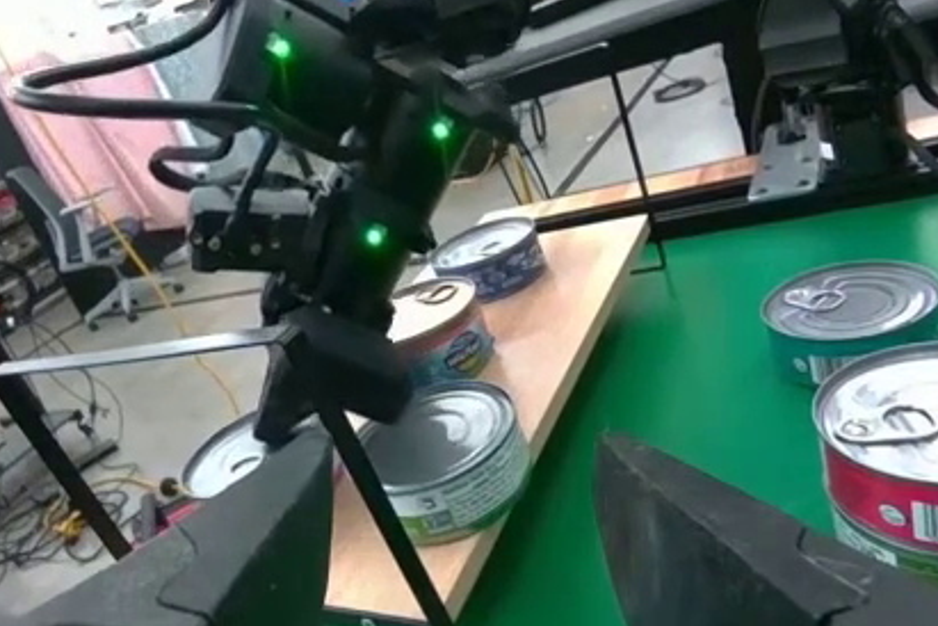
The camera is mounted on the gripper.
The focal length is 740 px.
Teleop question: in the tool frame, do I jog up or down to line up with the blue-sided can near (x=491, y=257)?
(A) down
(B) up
A
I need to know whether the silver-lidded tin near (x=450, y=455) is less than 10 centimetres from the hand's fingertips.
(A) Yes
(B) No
B
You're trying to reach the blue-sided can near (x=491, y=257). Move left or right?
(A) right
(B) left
A
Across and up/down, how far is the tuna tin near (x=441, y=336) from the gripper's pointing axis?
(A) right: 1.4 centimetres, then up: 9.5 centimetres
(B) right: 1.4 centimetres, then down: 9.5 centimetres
B
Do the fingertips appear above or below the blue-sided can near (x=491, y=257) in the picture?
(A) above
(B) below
B
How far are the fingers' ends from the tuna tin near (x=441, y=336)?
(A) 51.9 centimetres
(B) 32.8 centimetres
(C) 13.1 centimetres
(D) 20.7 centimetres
B
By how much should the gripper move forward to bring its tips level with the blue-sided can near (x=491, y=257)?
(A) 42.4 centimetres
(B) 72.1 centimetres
A
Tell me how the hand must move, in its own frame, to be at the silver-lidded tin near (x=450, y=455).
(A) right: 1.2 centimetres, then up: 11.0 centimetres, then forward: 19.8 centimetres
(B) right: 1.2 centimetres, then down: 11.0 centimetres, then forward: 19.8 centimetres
B
